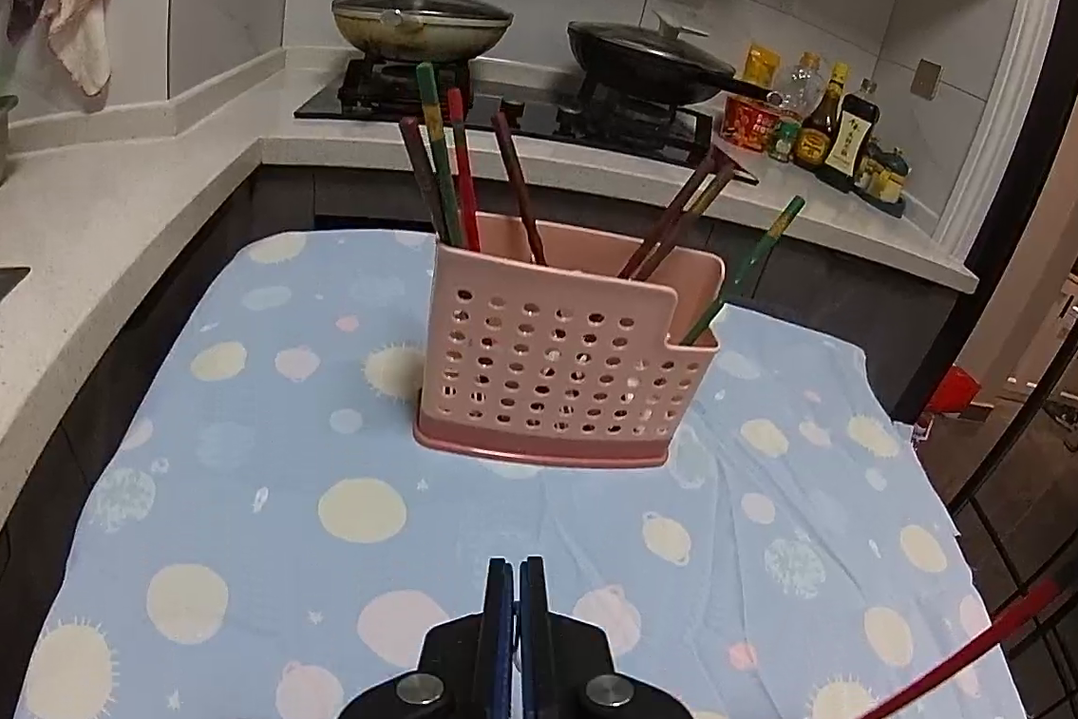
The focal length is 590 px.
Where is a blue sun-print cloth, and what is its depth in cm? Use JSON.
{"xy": [269, 549], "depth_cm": 31.0}
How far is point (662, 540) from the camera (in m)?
0.369
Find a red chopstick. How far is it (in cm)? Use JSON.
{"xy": [454, 99], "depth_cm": 31.1}
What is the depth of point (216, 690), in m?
0.242
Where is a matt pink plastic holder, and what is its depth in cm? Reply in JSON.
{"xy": [554, 365], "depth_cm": 35.0}
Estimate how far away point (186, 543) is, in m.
0.297
